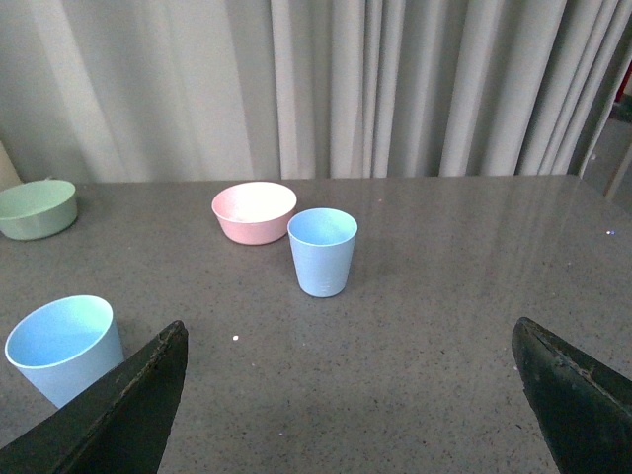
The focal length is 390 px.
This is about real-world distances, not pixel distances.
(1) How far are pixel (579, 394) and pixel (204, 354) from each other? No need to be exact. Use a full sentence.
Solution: The straight-line distance between pixel (579, 394) and pixel (204, 354) is 36 cm.
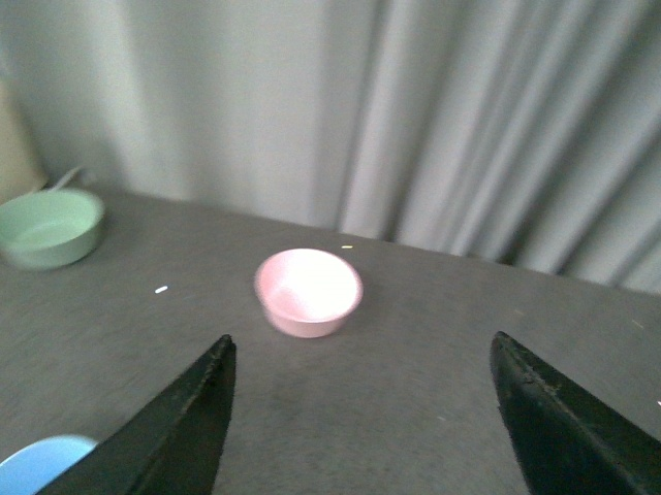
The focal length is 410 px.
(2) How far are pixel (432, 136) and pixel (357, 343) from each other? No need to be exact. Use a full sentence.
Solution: The straight-line distance between pixel (432, 136) and pixel (357, 343) is 28 cm.
